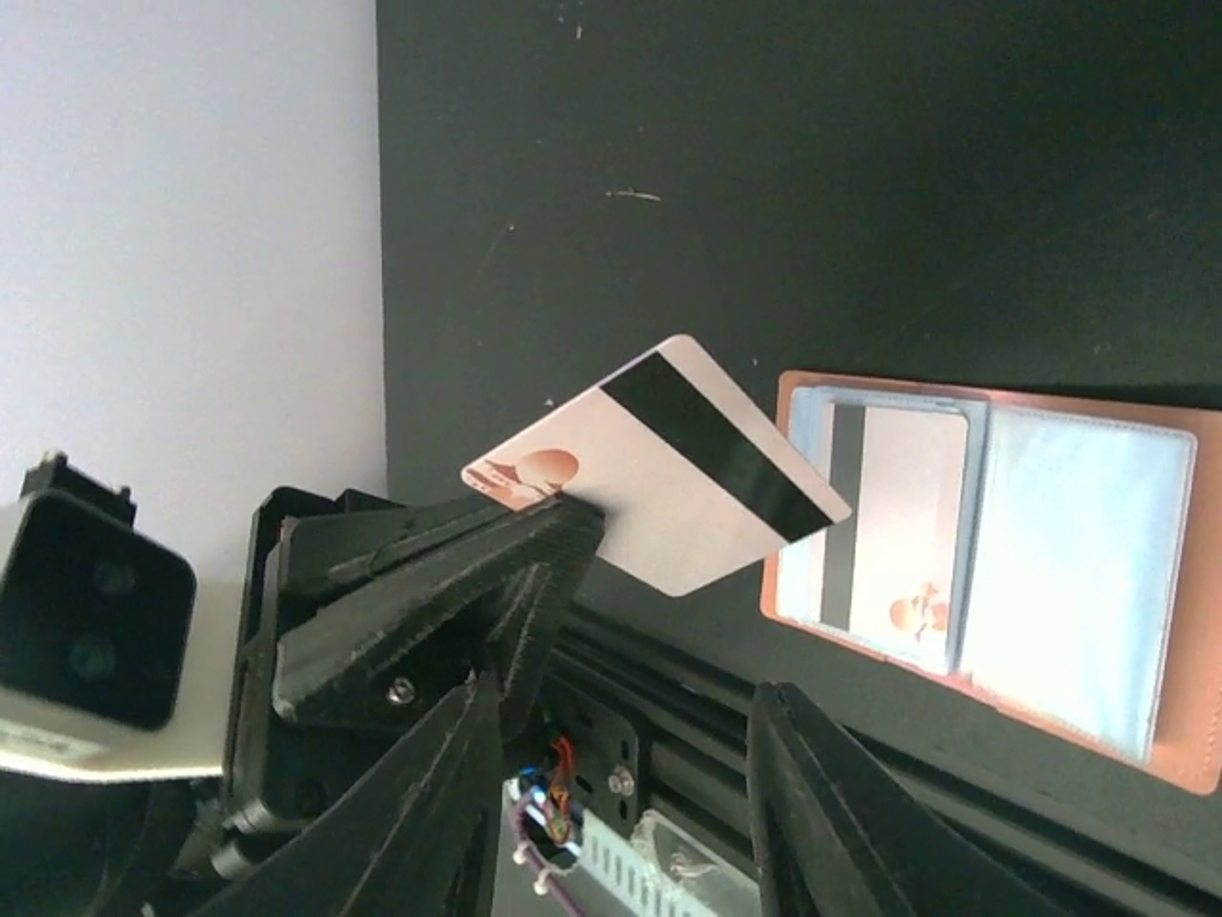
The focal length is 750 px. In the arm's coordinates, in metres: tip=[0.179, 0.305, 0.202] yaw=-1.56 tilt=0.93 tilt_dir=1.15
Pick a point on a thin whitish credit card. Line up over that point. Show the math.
Thin whitish credit card: pixel (701, 488)
Spot straight below the gripper: (1123, 531)
Error right in the image ≈ -0.043 m
Error up in the image ≈ 0.019 m
Image right, in the arm's axes = (cos(yaw), sin(yaw)) = (cos(-1.56), sin(-1.56)) = (0.011, -1.000)
Image up, in the arm's axes = (-sin(yaw), cos(yaw)) = (1.000, 0.011)
Move = error right × image right + error up × image up = -0.043 × (0.011, -1.000) + 0.019 × (1.000, 0.011) = (0.019, 0.043) m
Goal = tip + move = (0.179, 0.305) + (0.019, 0.043) = (0.198, 0.348) m
Length of the move = √(0.019² + 0.043²) = 0.047 m
Lined up already (within 0.02 m)? 0.047 ≥ 0.02, so no
